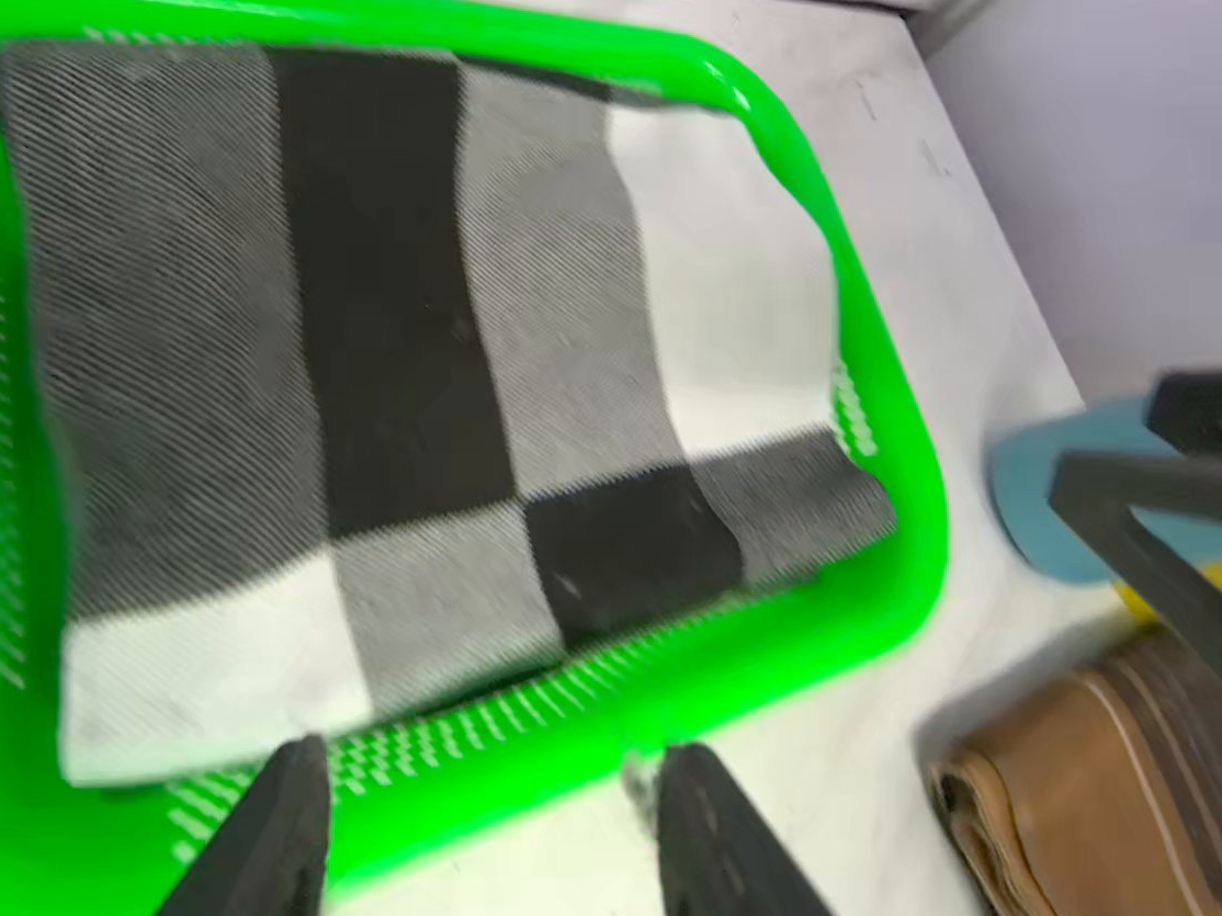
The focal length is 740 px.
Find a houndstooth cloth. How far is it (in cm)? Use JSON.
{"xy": [437, 308], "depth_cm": 26.0}
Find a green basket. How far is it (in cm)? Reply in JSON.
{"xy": [12, 875], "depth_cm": 16.3}
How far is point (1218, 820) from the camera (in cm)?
41.2
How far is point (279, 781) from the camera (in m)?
0.08
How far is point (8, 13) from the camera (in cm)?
22.4
